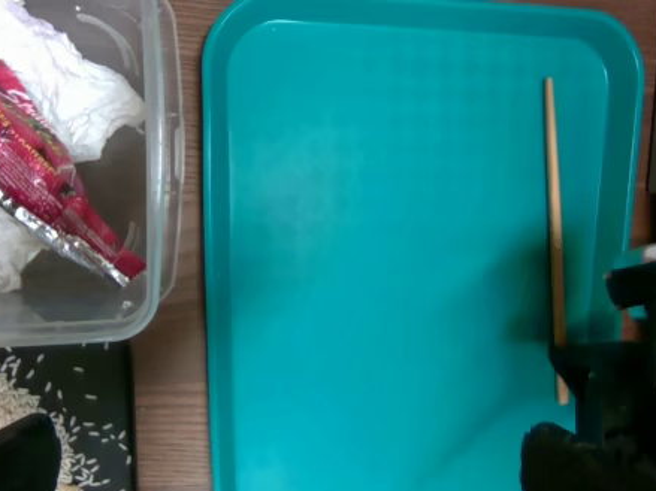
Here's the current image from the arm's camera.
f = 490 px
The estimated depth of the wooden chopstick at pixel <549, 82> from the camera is 334 mm.
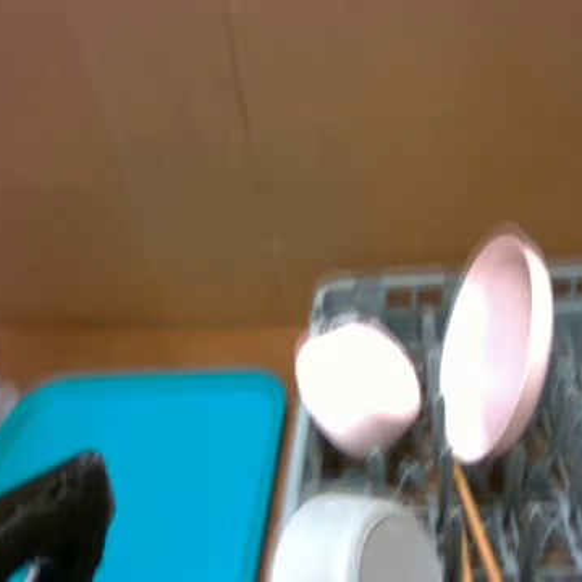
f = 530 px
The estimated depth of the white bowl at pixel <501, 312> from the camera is 462 mm.
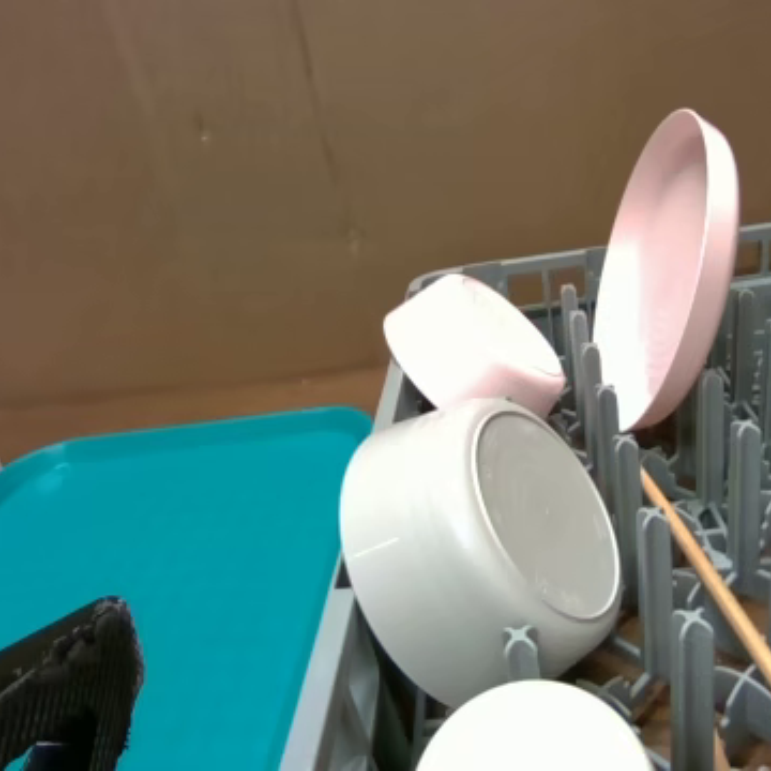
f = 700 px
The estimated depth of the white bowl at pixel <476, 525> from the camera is 217 mm.
